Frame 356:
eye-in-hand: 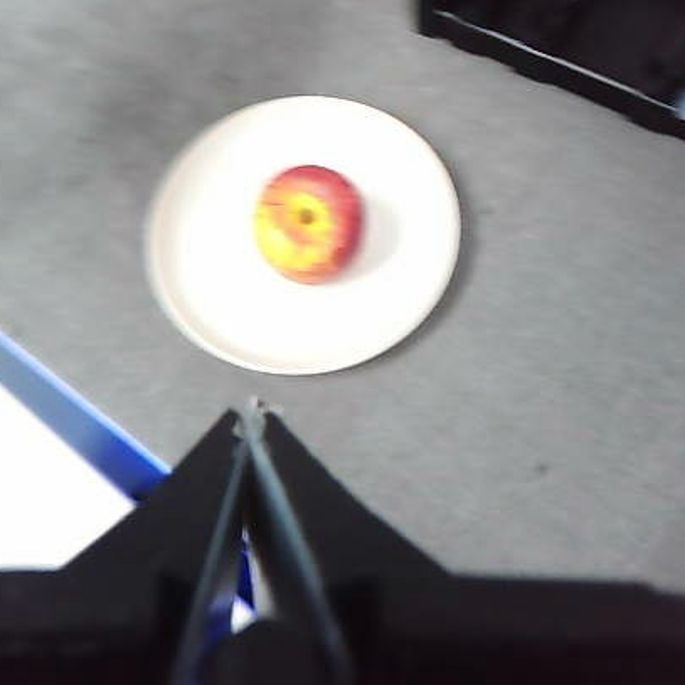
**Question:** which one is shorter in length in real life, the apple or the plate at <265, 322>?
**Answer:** the apple

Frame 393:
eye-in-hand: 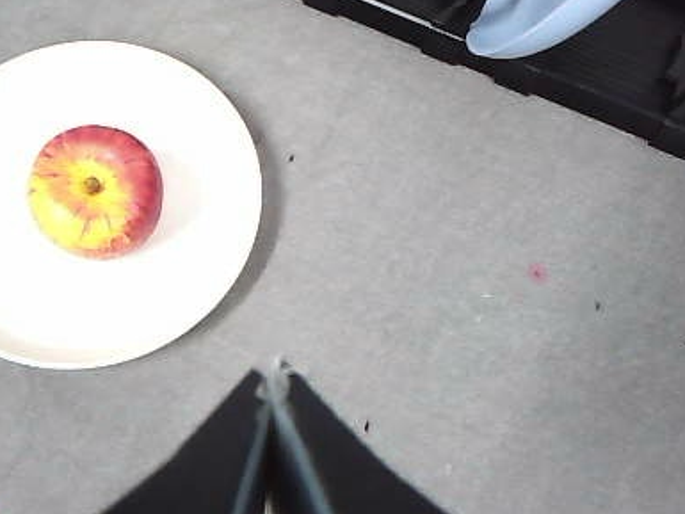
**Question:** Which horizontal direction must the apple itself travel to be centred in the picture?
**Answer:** right

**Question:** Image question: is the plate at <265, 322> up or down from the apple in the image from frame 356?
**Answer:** down

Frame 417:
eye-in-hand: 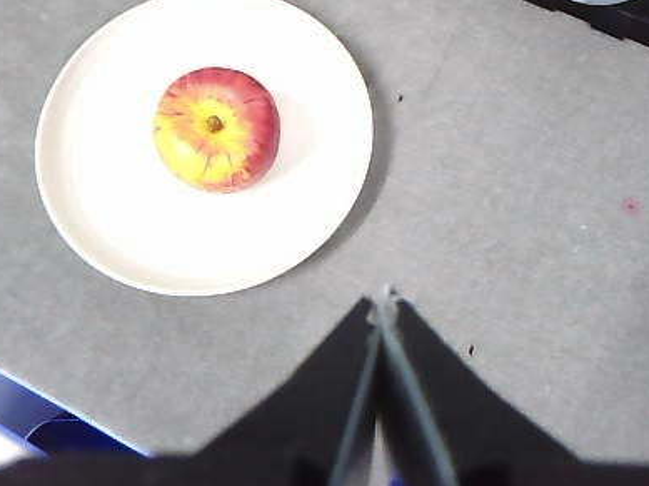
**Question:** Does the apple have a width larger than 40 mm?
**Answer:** yes

